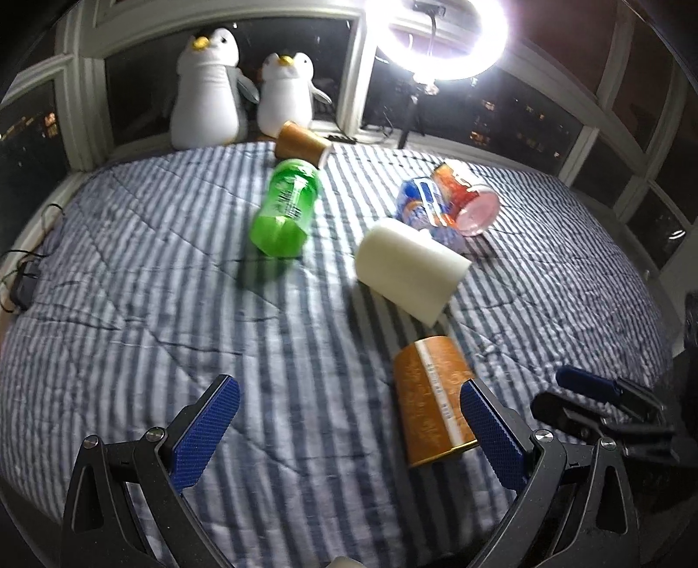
width of the white cup at (398, 261): 0.09 meters
front-most of the green bottle, the brown paper cup at (430, 369): the brown paper cup
the white cup at (398, 261) ↔ the green bottle at (279, 229) distance: 0.12 meters
the white cup at (398, 261) distance from lens: 0.23 meters
